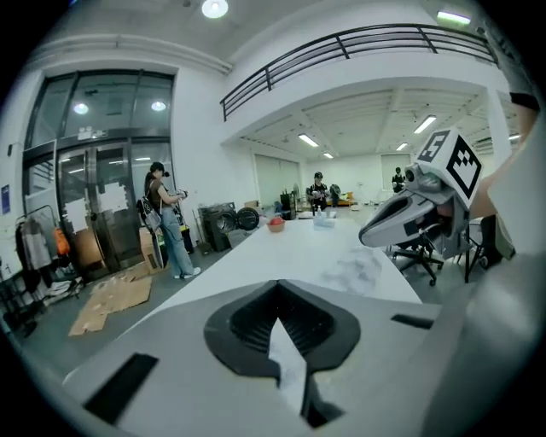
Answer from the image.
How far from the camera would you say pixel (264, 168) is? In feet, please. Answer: About 15.2 feet
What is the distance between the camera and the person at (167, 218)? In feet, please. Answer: About 4.3 feet
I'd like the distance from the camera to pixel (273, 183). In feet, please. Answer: About 16.6 feet
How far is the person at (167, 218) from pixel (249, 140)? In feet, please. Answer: About 11.8 feet
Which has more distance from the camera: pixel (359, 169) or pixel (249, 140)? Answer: Pixel (359, 169)
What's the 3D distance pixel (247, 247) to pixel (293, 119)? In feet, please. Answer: About 10.8 feet
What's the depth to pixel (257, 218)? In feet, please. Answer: About 8.3 feet
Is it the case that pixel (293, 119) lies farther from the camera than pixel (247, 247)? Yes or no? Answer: Yes
